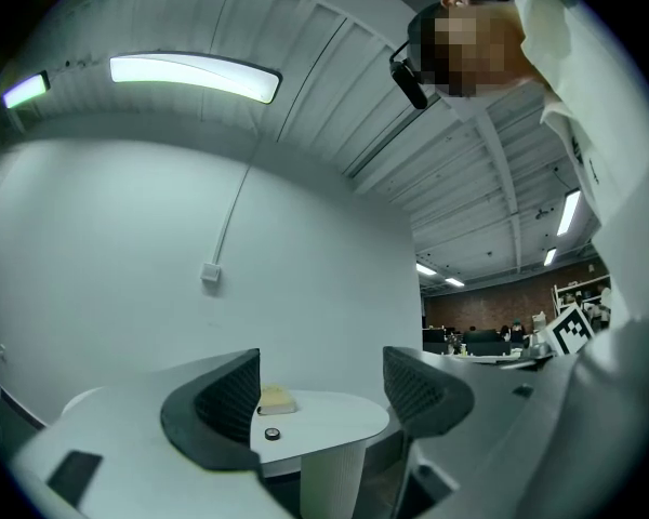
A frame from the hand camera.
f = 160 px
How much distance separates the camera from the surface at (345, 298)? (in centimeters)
About 120.4 centimeters.
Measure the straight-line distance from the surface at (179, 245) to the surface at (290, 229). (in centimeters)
About 71.3 centimeters.
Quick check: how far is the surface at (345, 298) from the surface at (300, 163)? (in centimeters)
About 127.1 centimeters.
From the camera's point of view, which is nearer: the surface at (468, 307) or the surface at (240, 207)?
The surface at (240, 207).
